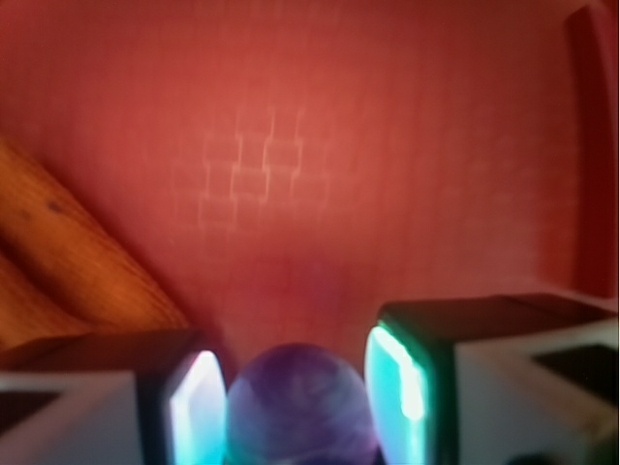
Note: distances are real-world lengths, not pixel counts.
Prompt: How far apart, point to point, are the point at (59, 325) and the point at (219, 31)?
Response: 0.085 metres

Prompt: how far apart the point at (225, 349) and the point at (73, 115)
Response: 0.079 metres

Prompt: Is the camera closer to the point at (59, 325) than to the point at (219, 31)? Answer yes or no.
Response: Yes

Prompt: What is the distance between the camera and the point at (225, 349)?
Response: 0.091 metres

